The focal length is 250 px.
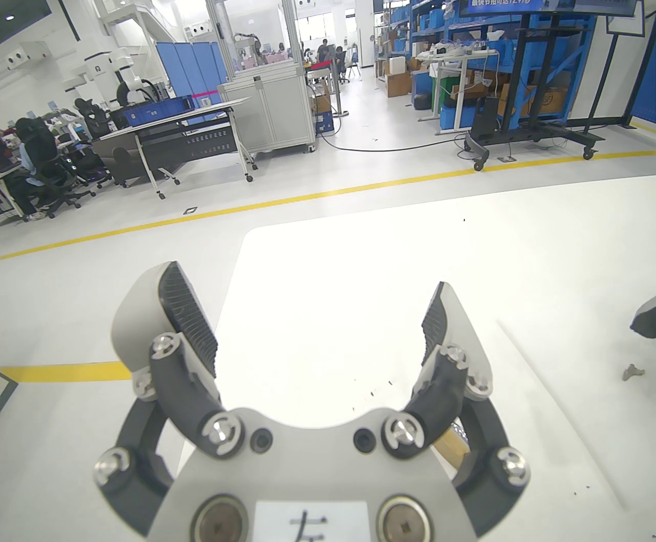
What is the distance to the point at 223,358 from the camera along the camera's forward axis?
32.2cm

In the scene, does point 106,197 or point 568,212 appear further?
point 106,197

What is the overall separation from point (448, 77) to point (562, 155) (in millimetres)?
1615

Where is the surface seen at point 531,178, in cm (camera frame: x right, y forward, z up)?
(159.2, 173.8, 69.3)

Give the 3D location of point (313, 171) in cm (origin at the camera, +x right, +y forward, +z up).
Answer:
(-5.0, 238.5, 97.3)

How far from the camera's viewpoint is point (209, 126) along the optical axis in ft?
7.481

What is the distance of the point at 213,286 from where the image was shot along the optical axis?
1442 millimetres

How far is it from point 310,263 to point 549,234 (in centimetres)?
38.7

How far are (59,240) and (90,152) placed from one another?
1.572 m

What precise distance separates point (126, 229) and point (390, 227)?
101.15 inches

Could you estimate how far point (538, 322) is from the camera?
281 millimetres

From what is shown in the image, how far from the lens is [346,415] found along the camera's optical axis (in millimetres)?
252

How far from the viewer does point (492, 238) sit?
38.6 centimetres

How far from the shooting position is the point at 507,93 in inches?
80.58

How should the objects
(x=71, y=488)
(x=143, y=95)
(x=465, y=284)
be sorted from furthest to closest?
(x=143, y=95) → (x=71, y=488) → (x=465, y=284)

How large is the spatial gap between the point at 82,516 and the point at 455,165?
3.033 m

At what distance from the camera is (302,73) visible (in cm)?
234.6

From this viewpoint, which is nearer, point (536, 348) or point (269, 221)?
point (536, 348)

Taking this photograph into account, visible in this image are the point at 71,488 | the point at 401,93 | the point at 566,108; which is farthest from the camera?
the point at 401,93

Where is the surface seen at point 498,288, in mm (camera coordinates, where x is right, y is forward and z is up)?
(244, 323, -23)

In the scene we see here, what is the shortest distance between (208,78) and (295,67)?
2773 millimetres

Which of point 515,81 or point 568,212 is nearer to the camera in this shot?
point 568,212

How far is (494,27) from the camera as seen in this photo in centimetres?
227.8
